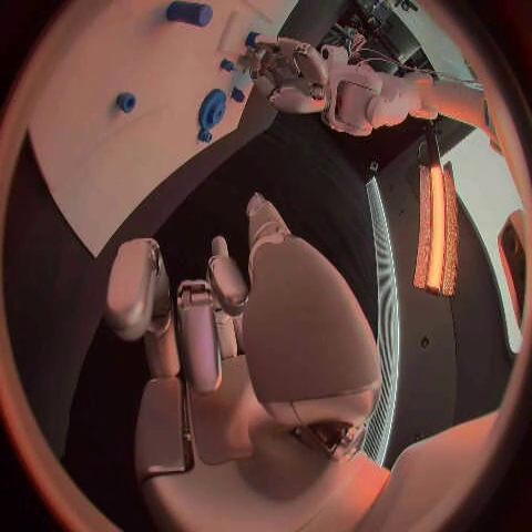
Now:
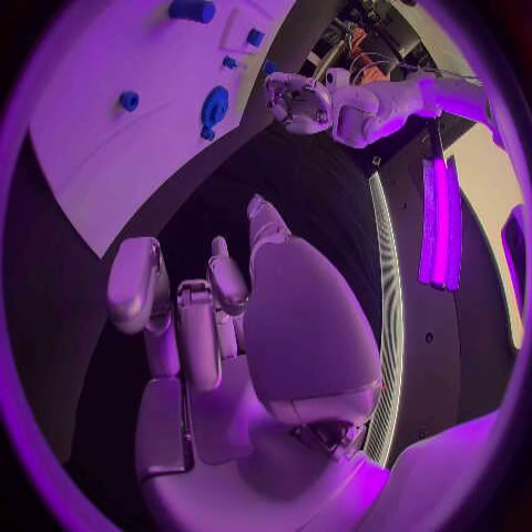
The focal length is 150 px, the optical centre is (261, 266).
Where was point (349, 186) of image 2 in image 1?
[347, 192]
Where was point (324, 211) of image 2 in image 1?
[321, 215]
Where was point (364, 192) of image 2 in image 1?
[361, 198]
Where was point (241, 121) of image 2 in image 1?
[239, 124]
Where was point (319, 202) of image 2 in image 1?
[317, 206]
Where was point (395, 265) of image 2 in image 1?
[391, 271]
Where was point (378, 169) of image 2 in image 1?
[376, 174]
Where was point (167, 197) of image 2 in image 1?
[165, 197]
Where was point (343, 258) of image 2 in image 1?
[339, 263]
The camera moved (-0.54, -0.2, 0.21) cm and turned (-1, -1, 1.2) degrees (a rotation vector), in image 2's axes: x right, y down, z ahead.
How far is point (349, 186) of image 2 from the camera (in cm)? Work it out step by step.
Match in image 1: (347, 192)
Lens distortion: too large to triangulate
Depth ≈ 158.8 cm
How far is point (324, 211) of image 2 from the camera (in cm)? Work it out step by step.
Match in image 1: (321, 215)
Lens distortion: too large to triangulate
Depth ≈ 114.9 cm
